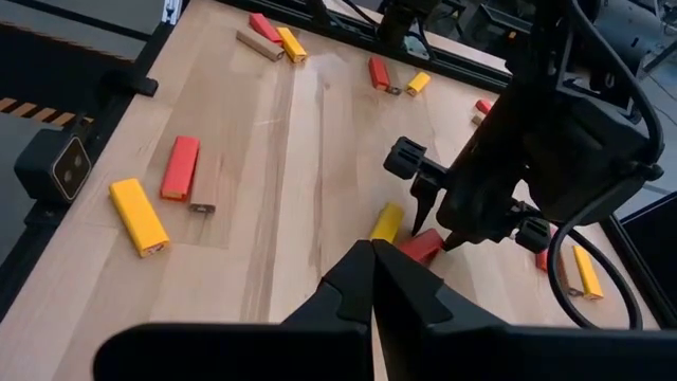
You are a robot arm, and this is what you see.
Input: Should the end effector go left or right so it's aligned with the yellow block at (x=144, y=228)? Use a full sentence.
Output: From the hand's current position, the yellow block at (x=144, y=228) is to the left.
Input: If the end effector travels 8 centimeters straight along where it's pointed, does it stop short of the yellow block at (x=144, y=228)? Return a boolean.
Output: True
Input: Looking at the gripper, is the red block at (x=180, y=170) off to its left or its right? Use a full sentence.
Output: To grasp the red block at (x=180, y=170), the jaws have to slide left.
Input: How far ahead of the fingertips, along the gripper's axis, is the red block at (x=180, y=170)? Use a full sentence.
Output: The approach depth from the fingertips to the red block at (x=180, y=170) is about 22.9 centimeters.
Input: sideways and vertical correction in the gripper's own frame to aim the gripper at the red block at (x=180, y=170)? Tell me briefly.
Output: Move the gripper 17.0 centimeters left and 4.3 centimeters down.
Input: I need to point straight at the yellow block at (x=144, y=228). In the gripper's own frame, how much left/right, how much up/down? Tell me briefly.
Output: The gripper should go 17.9 centimeters left and 7.6 centimeters down.
